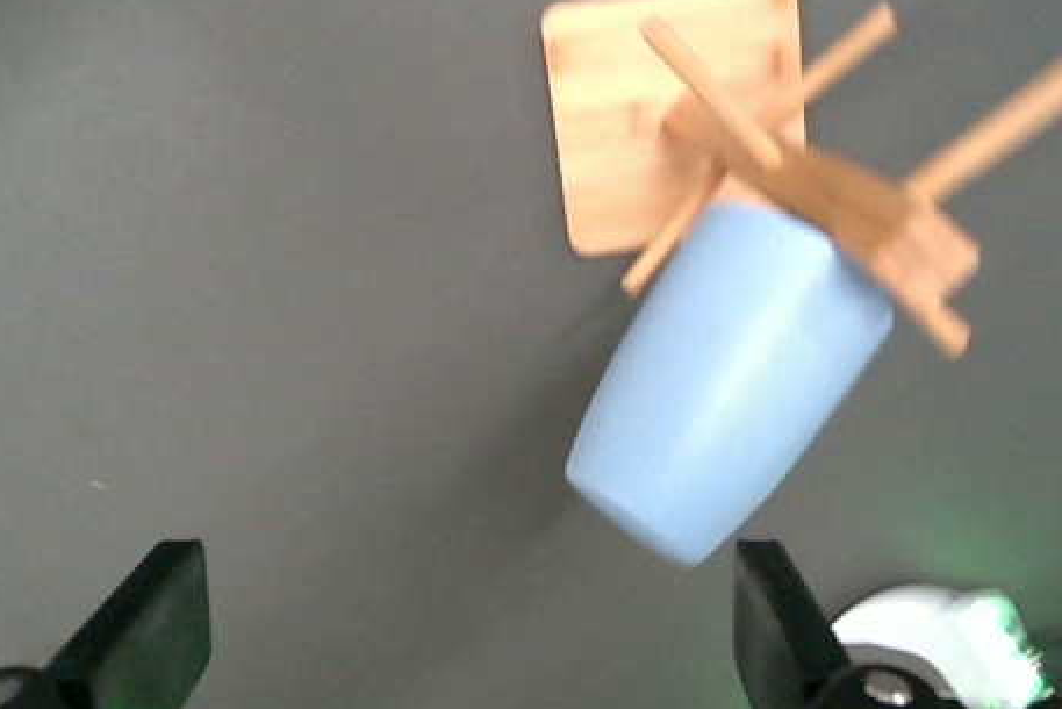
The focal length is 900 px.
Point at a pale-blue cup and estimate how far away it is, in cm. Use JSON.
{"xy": [756, 331], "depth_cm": 27.9}
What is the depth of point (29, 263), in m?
0.59
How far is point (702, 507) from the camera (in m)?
0.28
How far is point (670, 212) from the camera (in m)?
0.59
